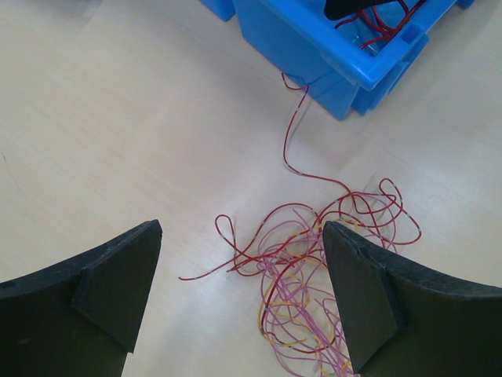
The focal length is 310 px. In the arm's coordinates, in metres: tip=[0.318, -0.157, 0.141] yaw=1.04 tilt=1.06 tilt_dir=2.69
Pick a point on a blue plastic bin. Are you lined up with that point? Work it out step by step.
Blue plastic bin: at (349, 78)
Going straight down, the gripper lands at: (268, 233)
Offset right in the picture ≈ 0.059 m
Offset up in the picture ≈ 0.085 m
Picture right, in the arm's axes = (cos(yaw), sin(yaw)) = (cos(1.04), sin(1.04)) = (0.506, 0.862)
Picture up, in the arm's axes = (-sin(yaw), cos(yaw)) = (-0.862, 0.506)
Move = offset right * picture right + offset up * picture up = 0.059 * (0.506, 0.862) + 0.085 * (-0.862, 0.506) = (-0.043, 0.094) m
Goal = tip + move = (0.318, -0.157) + (-0.043, 0.094) = (0.275, -0.063) m
Length of the move = sqrt((-0.043)^2 + 0.094^2) = 0.103 m
Lined up (within 0.02 m)? 0.103 >= 0.02, so no
